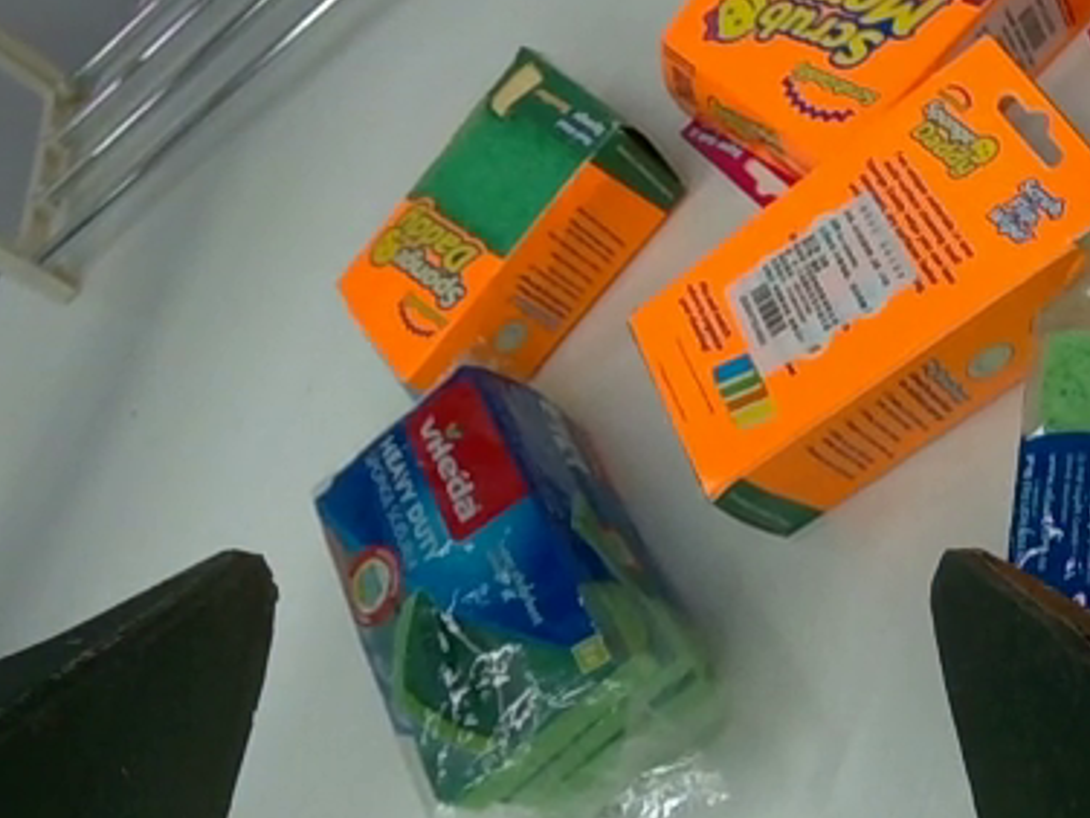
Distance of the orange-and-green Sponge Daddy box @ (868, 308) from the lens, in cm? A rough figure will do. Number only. 30
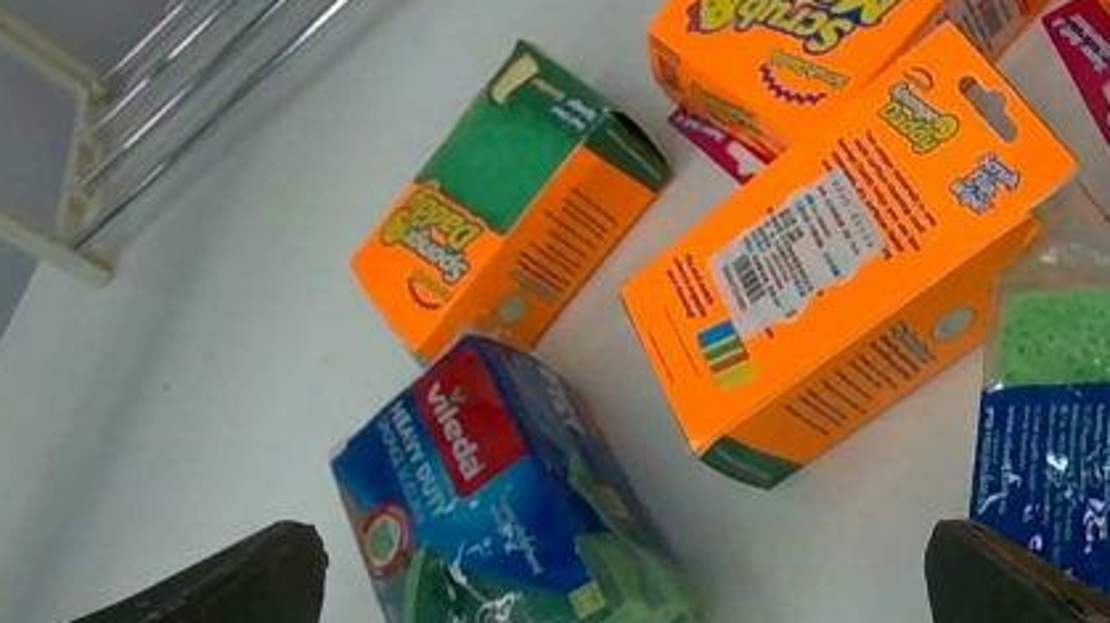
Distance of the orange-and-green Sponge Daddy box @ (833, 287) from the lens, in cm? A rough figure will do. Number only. 30
